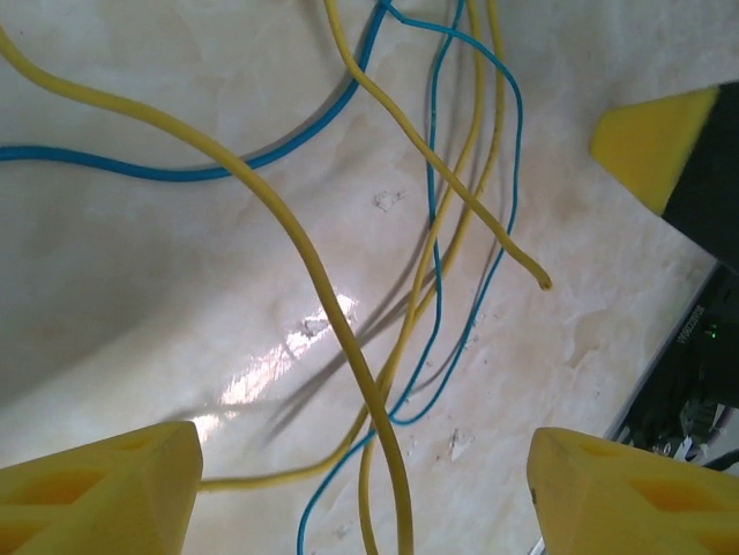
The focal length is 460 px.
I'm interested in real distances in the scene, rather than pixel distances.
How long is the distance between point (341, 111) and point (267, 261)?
56 mm

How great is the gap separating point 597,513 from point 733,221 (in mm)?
95

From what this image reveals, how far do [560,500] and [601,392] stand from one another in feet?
0.742

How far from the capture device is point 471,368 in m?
0.203

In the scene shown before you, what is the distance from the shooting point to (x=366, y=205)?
0.160m

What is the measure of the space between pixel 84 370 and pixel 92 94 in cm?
6.9

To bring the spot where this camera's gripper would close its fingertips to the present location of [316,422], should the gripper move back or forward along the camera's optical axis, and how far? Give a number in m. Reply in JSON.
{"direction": "forward", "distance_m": 0.065}

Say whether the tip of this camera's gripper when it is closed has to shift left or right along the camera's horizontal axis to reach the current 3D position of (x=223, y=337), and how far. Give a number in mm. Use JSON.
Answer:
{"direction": "left", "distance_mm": 42}

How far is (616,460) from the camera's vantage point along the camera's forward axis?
0.075m

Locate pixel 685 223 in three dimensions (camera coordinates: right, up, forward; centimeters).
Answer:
(9.1, 1.6, 12.6)

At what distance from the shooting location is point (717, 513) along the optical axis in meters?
0.062

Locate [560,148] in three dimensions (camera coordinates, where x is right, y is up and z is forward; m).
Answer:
(0.099, 0.066, 0.225)

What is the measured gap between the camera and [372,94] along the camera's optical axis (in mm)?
155

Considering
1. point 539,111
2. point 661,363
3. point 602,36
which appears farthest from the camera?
point 661,363

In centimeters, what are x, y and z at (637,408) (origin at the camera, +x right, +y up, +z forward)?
(18.6, -8.6, 30.4)

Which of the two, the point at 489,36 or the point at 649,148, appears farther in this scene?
the point at 489,36

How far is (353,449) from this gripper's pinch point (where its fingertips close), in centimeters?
8.0

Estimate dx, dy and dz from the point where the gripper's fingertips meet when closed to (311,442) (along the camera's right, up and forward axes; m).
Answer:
(-0.018, -0.022, 0.064)

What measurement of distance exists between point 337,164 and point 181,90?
0.171ft

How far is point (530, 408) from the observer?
0.234 m

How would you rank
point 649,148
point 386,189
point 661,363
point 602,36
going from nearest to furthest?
point 649,148, point 386,189, point 602,36, point 661,363

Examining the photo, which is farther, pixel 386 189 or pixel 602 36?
pixel 602 36

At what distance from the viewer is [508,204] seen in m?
0.206

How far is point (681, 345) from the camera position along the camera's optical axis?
330mm

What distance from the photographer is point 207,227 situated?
12.9 centimetres

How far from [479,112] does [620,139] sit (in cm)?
6.1

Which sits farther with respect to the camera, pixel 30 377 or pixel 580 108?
pixel 580 108
